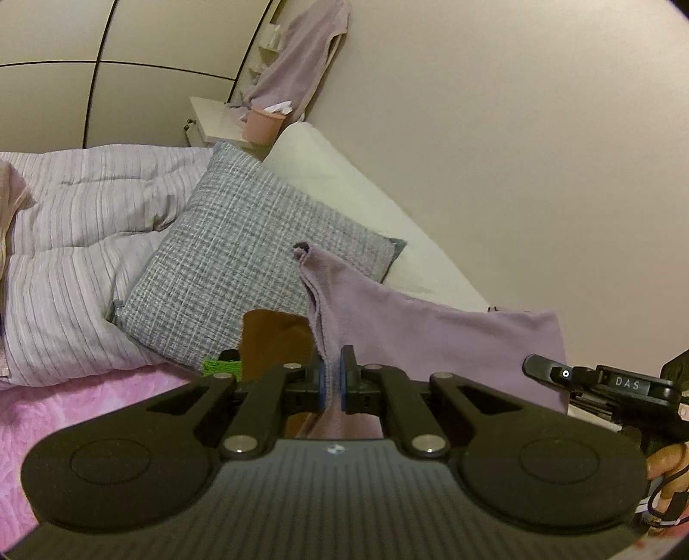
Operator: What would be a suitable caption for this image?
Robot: Gripper lifting a mauve cloth over a bed
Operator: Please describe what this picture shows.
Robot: A gripper holds a mauve cloth above a bed with a pink cover, on which a grey woven cushion and striped bedding rest beside a plain pale wall.
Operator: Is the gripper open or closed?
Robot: The gripper is nearly closed, with its jaws pinching a cloth.
Operator: Check which of the pink bedspread at pixel x=86, y=409 and the spot at pixel x=385, y=20 is farther from the camera.
Robot: the spot at pixel x=385, y=20
